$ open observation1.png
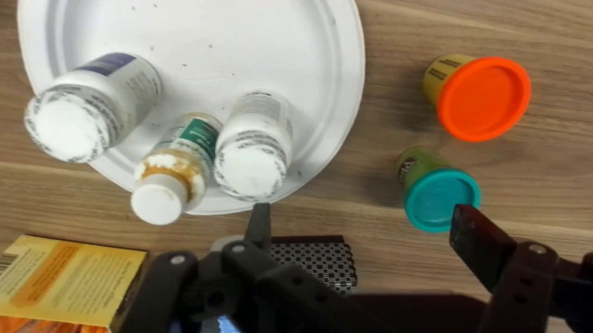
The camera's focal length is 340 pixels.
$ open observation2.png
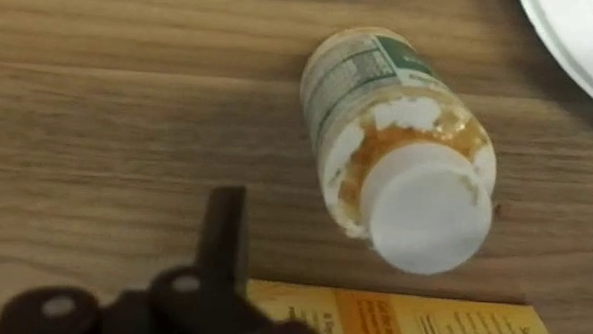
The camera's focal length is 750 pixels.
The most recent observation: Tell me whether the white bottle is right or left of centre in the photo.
right
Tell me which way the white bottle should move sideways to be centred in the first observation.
right
